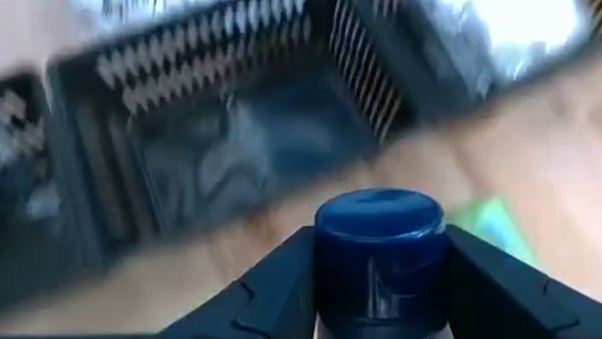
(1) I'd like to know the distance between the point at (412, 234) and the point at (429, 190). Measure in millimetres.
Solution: Just about 156mm.
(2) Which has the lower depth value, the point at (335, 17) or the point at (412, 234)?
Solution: Going with the point at (412, 234).
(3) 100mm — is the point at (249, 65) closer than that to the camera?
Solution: no
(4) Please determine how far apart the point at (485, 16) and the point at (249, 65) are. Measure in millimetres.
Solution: Best guess: 138mm.
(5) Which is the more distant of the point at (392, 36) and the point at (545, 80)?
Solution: The point at (545, 80) is further.
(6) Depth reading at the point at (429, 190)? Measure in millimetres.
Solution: I'd estimate 232mm.
